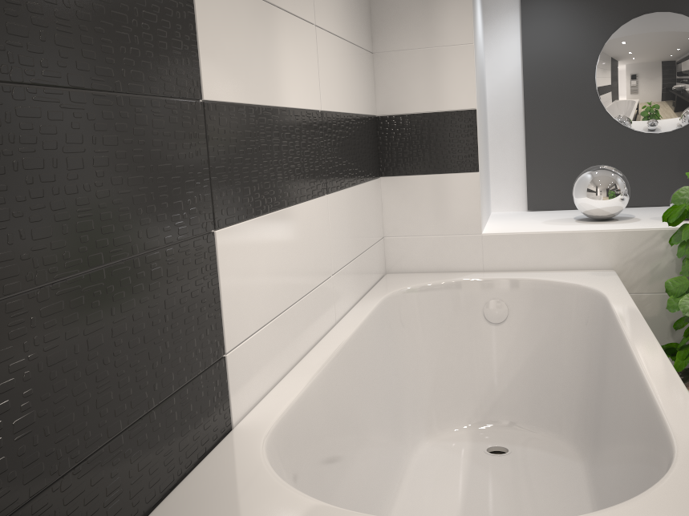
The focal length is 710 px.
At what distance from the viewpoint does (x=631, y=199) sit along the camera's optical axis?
377cm

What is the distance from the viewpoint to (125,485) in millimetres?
1207

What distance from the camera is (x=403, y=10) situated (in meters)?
3.10

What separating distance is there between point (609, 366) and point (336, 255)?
993mm

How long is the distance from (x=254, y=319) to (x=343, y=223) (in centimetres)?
91

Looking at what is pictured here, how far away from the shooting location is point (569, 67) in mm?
3734

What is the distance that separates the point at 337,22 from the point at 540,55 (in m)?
1.61

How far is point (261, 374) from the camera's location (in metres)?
1.80

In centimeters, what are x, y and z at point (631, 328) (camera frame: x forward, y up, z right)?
(218, -21, 88)

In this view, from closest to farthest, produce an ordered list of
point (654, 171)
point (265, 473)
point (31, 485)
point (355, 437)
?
1. point (31, 485)
2. point (265, 473)
3. point (355, 437)
4. point (654, 171)

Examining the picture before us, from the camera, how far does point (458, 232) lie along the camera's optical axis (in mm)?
3215

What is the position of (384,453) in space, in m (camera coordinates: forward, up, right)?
(2.53, -0.69, 0.14)

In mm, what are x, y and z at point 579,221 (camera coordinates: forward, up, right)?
(3375, 175, 1123)

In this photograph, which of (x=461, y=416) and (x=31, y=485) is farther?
(x=461, y=416)

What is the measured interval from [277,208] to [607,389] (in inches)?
50.7

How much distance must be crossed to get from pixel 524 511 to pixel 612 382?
525mm

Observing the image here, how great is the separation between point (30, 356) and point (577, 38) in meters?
3.43

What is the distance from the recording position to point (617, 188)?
3.22 m

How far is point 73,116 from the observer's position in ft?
3.55

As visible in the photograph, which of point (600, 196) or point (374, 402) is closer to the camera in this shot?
point (374, 402)

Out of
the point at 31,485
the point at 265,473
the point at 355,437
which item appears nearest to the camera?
the point at 31,485

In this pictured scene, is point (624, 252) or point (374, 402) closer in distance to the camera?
point (374, 402)

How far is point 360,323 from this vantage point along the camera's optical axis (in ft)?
8.10
